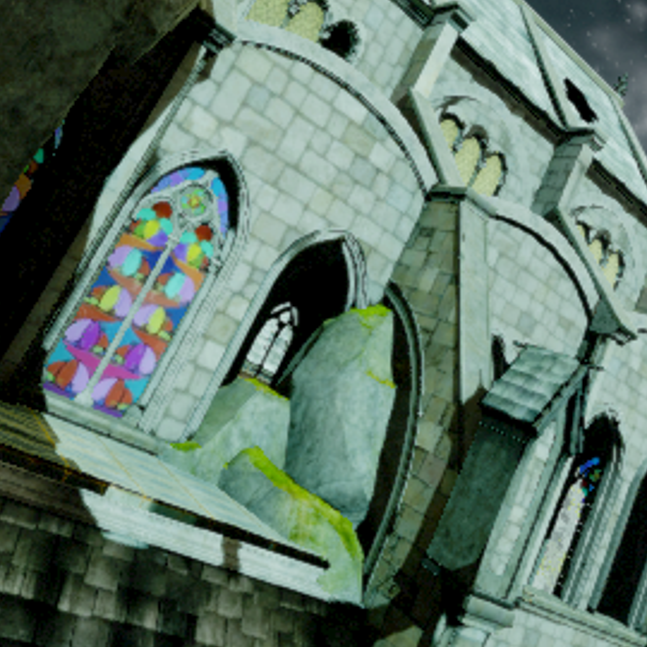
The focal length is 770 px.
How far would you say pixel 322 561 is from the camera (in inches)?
474

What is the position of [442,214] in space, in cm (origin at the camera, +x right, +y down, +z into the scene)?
(231, -214, 1460)

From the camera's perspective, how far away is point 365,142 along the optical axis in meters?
14.2

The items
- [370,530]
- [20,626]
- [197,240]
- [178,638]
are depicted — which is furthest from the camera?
[197,240]

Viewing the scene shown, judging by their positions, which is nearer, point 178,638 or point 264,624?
point 178,638

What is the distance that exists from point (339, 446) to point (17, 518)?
544 cm

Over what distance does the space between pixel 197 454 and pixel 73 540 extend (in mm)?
3720

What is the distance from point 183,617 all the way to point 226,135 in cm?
704

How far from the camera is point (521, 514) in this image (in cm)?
1124

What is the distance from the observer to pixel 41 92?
5396 millimetres

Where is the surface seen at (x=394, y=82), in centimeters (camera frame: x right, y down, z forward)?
(177, -597, 1817)

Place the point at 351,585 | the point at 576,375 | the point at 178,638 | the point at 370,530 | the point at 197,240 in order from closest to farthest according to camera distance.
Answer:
1. the point at 178,638
2. the point at 576,375
3. the point at 351,585
4. the point at 370,530
5. the point at 197,240

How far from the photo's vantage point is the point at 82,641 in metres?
9.34

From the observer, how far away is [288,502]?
1240 cm

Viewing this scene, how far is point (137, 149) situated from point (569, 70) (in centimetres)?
1992

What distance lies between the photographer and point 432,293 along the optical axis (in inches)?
547

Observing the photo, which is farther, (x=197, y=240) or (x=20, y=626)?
(x=197, y=240)

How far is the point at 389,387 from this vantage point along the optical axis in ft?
44.9

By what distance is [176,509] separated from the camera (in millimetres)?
10665

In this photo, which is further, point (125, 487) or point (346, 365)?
point (346, 365)

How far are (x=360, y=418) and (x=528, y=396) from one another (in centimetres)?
321

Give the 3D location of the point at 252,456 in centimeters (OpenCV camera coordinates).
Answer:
(-111, 202, 1329)

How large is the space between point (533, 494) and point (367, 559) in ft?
9.43
